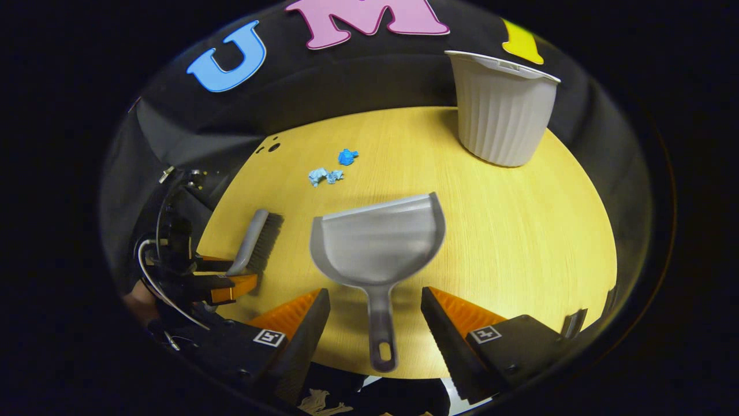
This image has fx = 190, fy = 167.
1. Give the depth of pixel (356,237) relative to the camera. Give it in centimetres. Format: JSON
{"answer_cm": 26.7}
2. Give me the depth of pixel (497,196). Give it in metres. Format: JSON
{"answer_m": 0.256}
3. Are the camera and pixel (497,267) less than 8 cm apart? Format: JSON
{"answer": false}
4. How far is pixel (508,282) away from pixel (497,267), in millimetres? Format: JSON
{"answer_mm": 31}
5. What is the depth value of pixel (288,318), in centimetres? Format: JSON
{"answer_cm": 9.2}
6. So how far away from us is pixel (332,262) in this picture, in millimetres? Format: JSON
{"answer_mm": 252}
